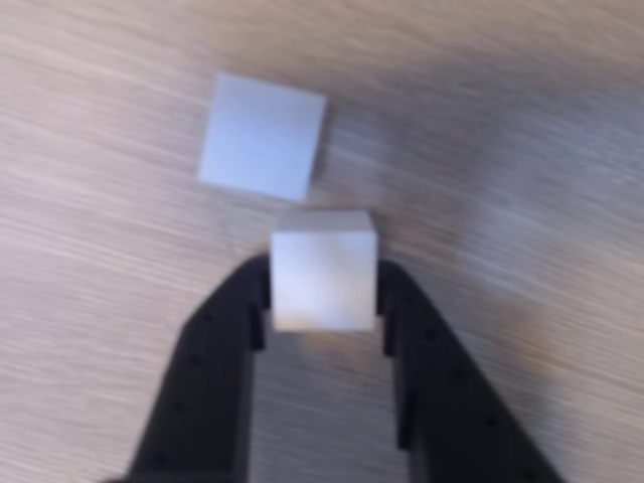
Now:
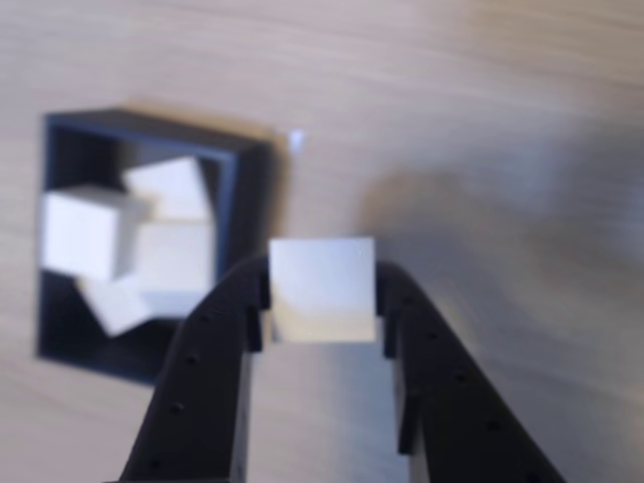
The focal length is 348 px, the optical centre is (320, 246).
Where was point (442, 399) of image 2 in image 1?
on the gripper
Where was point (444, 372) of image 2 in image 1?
on the gripper
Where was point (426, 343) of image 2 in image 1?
on the gripper
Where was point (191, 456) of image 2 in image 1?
on the gripper
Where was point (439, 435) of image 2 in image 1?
on the gripper
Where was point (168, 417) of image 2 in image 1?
on the gripper
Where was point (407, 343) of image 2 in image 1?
on the gripper
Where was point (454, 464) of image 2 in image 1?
on the gripper
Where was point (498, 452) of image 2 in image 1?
on the gripper
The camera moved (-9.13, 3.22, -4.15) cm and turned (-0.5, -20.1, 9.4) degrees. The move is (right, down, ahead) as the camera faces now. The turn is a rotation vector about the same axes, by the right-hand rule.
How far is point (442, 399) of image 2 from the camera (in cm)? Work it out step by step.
In image 1: it moves with the camera, so can't triangulate
Depth ≈ 7.7 cm
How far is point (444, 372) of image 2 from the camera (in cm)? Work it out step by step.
In image 1: it moves with the camera, so can't triangulate
Depth ≈ 8.2 cm
